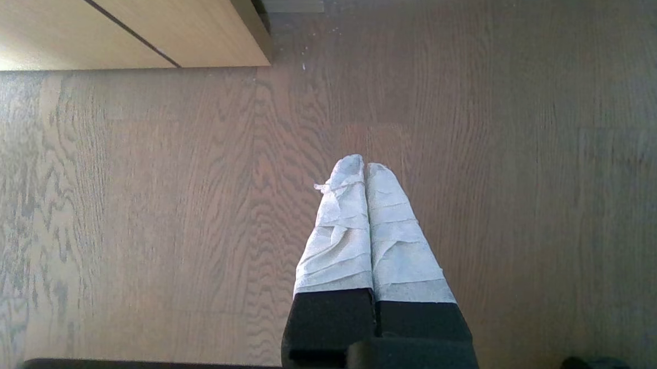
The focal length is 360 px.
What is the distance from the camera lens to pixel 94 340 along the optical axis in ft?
2.048

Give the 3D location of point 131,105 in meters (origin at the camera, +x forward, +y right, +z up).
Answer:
(0.636, -0.352, 0.141)

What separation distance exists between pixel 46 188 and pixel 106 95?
199mm

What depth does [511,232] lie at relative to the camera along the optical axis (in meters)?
0.592

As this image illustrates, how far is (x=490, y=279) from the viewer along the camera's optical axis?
591 mm

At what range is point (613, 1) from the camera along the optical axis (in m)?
0.596

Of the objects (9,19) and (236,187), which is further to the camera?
(236,187)

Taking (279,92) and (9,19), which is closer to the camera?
(9,19)

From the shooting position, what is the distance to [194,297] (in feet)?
2.023

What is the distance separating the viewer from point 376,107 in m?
0.614

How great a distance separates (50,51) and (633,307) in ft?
3.273

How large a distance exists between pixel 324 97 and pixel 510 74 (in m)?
0.317

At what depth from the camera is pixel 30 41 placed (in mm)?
502

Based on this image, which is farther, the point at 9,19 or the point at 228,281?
the point at 228,281

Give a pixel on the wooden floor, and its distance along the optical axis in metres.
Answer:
(137,202), 0.628 metres

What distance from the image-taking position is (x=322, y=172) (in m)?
0.612

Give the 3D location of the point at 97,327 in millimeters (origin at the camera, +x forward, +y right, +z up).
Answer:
(625, -408, -253)

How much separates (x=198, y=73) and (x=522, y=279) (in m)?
0.655
